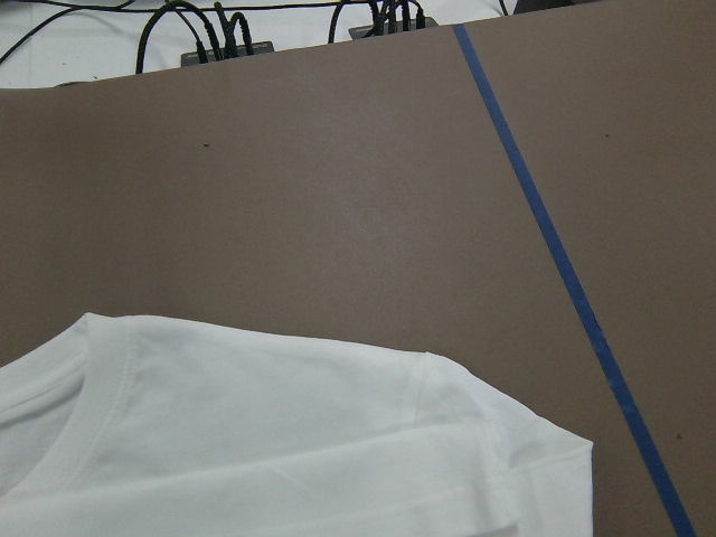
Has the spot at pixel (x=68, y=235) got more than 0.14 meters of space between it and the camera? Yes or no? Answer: yes
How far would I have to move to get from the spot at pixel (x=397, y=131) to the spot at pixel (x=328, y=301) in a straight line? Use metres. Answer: 0.144 meters
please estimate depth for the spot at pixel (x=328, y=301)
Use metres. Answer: 0.322 meters
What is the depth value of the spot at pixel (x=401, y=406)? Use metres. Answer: 0.294 meters
